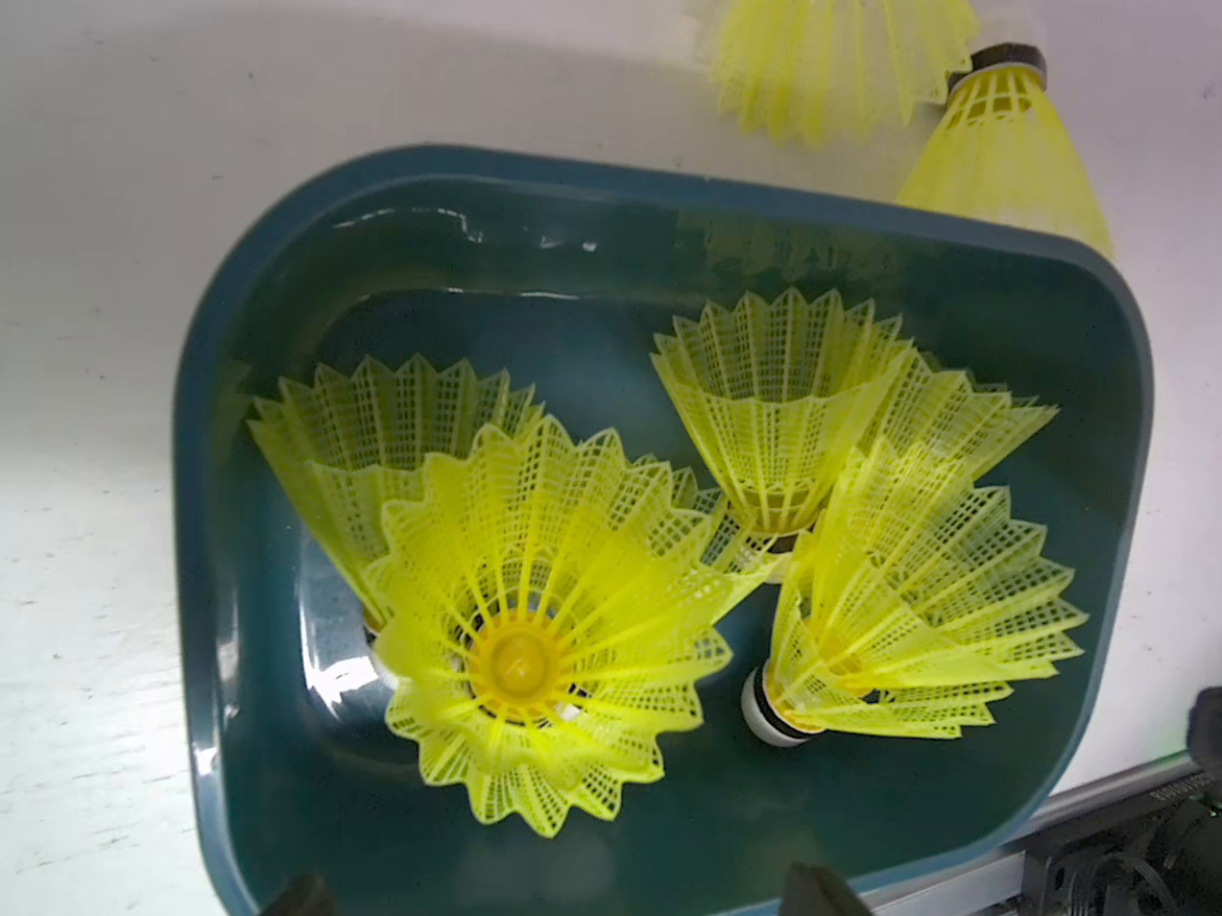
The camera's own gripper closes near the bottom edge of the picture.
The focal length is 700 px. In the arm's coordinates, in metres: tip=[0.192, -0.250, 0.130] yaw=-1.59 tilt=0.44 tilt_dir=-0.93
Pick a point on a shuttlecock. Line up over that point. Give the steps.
Shuttlecock: at (554, 595)
Going straight down, the gripper lands at: (486, 732)
Offset right in the picture ~ 0.020 m
Offset up in the picture ~ 0.019 m
Picture right, in the arm's axes = (cos(yaw), sin(yaw)) = (cos(-1.59), sin(-1.59)) = (-0.019, -1.000)
Picture up, in the arm's axes = (-sin(yaw), cos(yaw)) = (1.000, -0.019)
Move = offset right * picture right + offset up * picture up = 0.020 * (-0.019, -1.000) + 0.019 * (1.000, -0.019) = (0.019, -0.020) m
Goal = tip + move = (0.192, -0.250) + (0.019, -0.020) = (0.211, -0.270) m
Distance to move = sqrt(0.019**2 + (-0.020)**2) = 0.028 m
Lined up already (within 0.02 m)? 0.028 >= 0.02, so no
